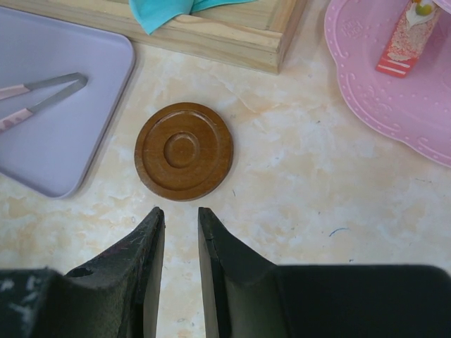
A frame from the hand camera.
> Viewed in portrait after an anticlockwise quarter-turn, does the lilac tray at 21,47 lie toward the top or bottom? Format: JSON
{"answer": "bottom"}
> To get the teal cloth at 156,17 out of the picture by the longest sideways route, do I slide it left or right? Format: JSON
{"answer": "right"}
